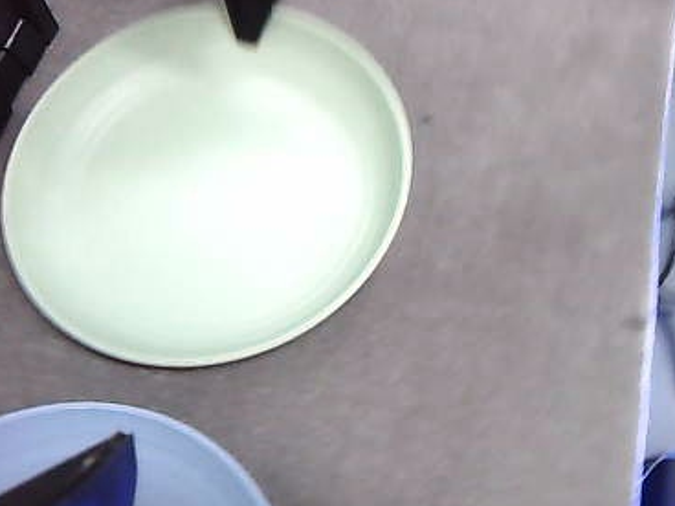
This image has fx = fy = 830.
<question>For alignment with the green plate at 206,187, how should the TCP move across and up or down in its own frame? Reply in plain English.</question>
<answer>Aligning the claw with the green plate at 206,187 in the tool frame takes 11.2 centimeters left and 3.3 centimeters down.</answer>
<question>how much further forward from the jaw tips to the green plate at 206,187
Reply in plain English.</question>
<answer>In the gripper's forward direction, the gap from the tips to the green plate at 206,187 measures 31.8 centimeters.</answer>
